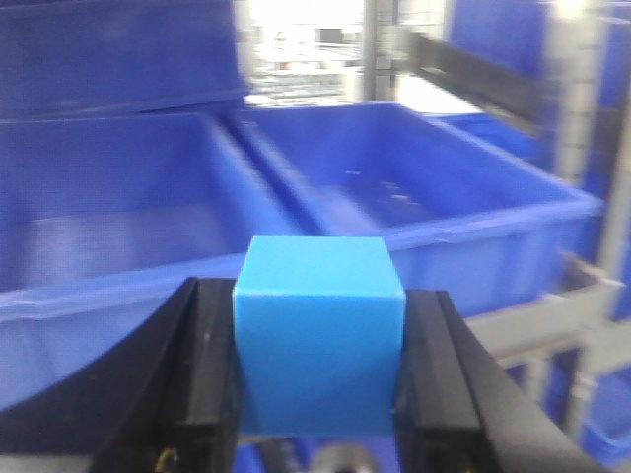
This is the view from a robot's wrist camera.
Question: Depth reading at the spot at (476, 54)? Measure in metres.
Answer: About 1.004 m

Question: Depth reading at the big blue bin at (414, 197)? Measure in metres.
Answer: About 0.931 m

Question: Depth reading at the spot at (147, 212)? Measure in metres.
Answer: About 0.840 m

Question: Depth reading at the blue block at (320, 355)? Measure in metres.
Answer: About 0.101 m

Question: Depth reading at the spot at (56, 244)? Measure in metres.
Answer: About 0.741 m

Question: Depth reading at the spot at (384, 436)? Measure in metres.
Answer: About 0.110 m

